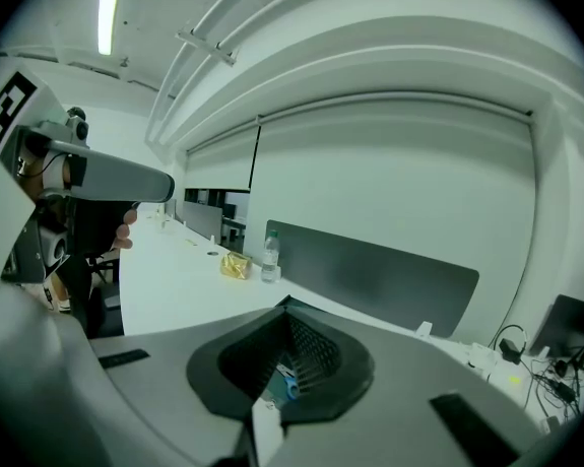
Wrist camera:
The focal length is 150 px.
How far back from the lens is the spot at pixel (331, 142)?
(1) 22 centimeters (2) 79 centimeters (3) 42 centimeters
2
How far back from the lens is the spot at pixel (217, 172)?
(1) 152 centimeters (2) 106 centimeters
1
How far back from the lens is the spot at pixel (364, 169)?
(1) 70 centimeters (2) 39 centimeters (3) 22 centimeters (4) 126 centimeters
1
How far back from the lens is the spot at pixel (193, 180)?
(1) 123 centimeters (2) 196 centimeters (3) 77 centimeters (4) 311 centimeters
2
